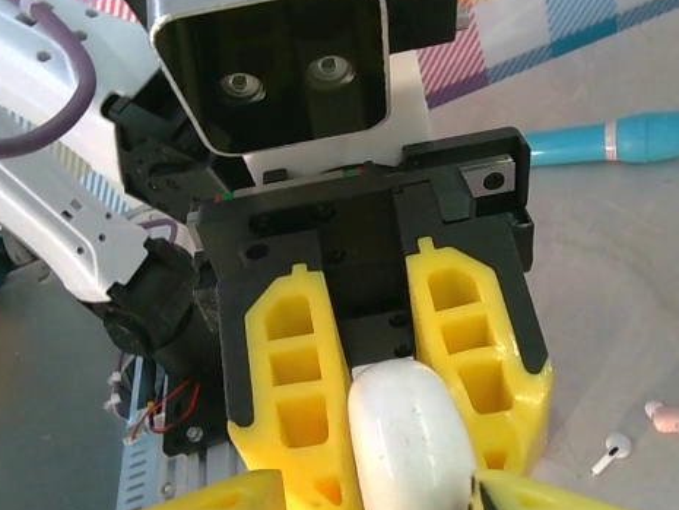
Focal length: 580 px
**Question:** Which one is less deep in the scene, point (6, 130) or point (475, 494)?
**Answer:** point (475, 494)

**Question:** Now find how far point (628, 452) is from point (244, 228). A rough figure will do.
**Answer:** about 335 mm

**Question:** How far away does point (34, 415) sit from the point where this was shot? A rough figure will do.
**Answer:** about 618 mm

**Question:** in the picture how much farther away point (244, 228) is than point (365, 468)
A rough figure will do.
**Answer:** about 47 mm

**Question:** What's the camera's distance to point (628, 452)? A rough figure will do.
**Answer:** about 364 mm

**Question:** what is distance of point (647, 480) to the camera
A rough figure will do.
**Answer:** about 352 mm

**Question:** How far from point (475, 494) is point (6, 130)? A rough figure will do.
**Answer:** about 396 mm

